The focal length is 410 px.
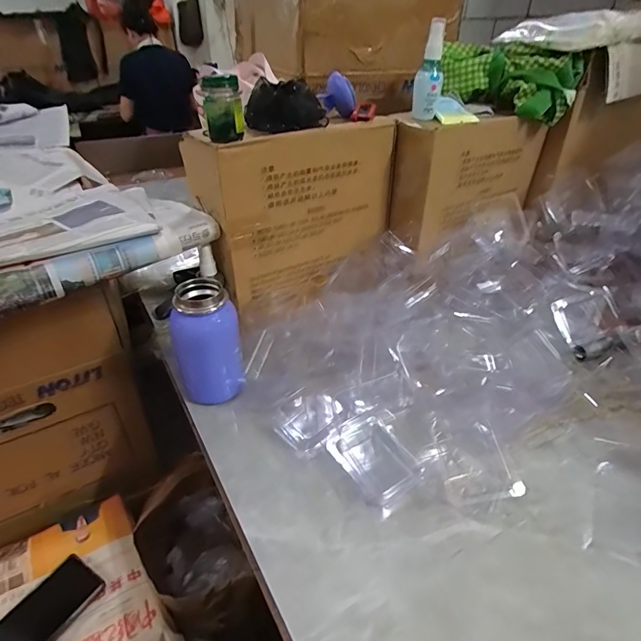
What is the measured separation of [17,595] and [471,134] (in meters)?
0.925

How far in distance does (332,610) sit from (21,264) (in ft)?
1.466

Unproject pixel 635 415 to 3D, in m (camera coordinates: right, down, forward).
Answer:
(0.380, 0.115, 0.497)

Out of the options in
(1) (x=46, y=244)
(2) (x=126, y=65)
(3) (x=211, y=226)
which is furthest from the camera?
(2) (x=126, y=65)

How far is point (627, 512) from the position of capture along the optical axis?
40.1 centimetres

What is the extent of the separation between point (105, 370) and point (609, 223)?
2.744ft

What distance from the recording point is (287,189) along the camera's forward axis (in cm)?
55.9

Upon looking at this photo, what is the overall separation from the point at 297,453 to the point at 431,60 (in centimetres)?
56.0

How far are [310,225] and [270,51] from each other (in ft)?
2.150

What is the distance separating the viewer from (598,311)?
633 mm

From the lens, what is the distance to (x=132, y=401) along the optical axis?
26.21 inches

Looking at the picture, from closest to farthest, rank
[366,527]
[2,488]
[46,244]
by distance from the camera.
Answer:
1. [366,527]
2. [46,244]
3. [2,488]

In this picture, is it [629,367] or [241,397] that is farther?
[629,367]

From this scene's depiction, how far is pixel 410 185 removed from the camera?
63.2 centimetres

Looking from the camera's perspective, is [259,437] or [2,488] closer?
[259,437]

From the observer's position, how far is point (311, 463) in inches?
17.22

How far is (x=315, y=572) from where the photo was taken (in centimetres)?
35.2

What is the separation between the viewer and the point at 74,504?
0.709m

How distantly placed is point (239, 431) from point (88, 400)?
0.967 feet

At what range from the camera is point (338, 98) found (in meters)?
0.610

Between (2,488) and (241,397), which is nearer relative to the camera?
(241,397)

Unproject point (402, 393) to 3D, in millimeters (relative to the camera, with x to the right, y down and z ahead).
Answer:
(99, 88, 499)

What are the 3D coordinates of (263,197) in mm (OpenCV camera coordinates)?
(-75, -162, 544)
